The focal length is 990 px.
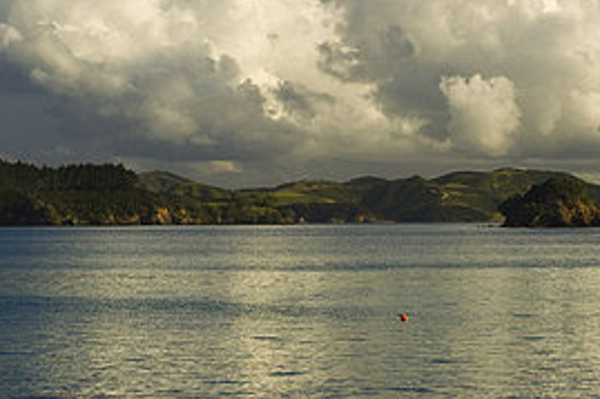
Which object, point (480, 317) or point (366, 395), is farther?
point (480, 317)

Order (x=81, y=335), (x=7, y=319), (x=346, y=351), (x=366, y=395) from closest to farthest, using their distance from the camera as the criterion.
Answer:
1. (x=366, y=395)
2. (x=346, y=351)
3. (x=81, y=335)
4. (x=7, y=319)

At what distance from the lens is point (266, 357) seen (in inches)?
2185

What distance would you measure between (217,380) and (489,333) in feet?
85.2

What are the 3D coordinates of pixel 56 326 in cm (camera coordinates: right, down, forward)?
(-1820, 960, 7565)

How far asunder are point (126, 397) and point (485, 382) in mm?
16166

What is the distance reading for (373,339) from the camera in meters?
63.9

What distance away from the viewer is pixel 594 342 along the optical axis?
61.0 metres

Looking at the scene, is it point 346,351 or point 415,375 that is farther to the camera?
point 346,351

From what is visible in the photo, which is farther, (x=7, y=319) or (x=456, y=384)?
(x=7, y=319)

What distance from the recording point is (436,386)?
44.2 meters

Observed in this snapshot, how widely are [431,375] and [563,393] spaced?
307 inches

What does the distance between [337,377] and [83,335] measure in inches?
1078

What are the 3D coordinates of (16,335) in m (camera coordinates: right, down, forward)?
(-19.47, 9.43, 69.60)

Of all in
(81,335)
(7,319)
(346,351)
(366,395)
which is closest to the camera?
(366,395)

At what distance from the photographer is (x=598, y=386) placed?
43603 mm

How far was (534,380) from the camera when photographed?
45.6 m

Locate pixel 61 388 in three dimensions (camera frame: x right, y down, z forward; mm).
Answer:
(-10691, 8554, 45243)

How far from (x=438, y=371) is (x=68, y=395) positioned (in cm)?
1789

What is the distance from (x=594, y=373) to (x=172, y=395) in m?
20.6

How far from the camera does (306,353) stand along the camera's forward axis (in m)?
57.0

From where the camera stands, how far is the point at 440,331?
68580mm

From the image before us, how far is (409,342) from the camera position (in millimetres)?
62367
